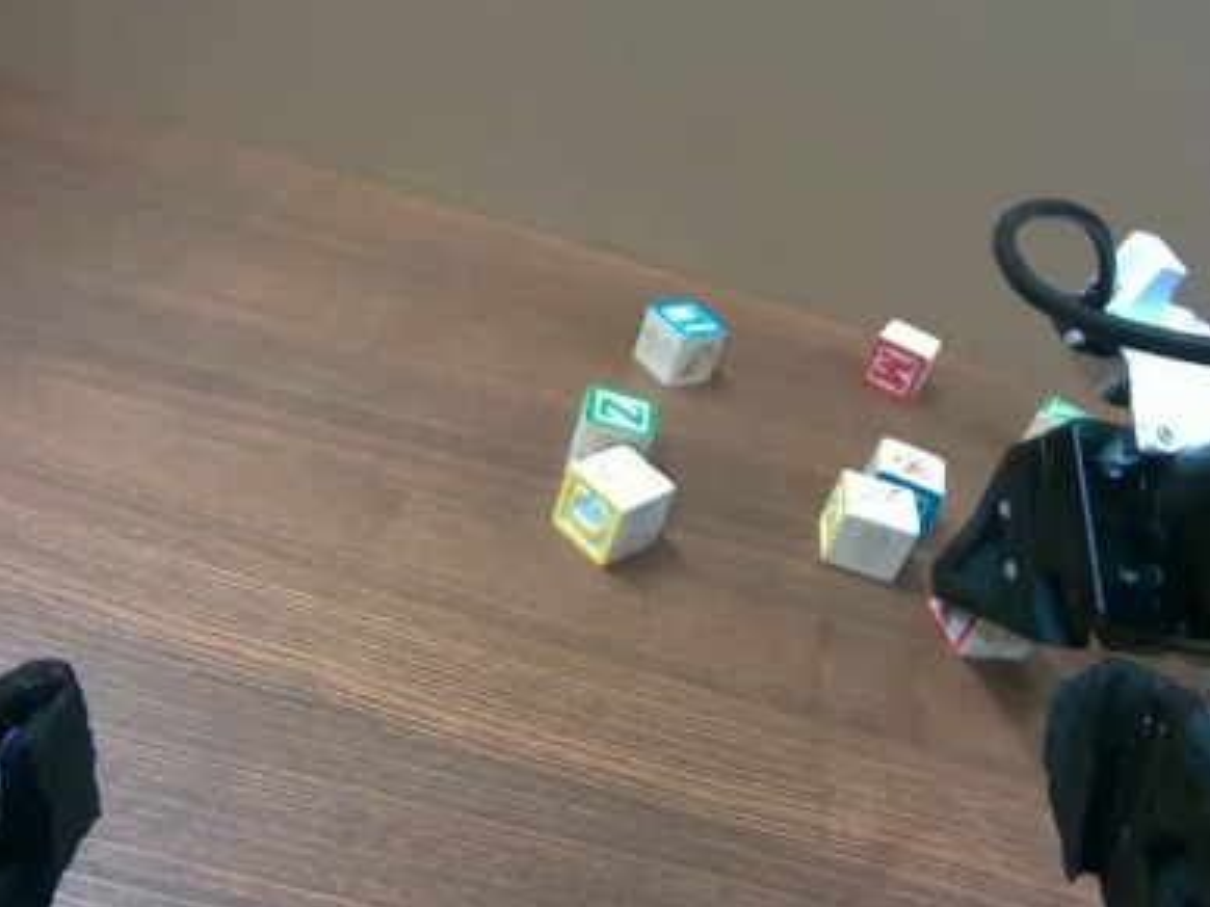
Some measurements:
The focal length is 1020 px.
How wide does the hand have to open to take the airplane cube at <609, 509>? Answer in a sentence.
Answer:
That'd be about 4.2 centimeters.
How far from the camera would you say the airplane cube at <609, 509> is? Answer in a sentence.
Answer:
It's roughly 36.8 centimeters from the lens.
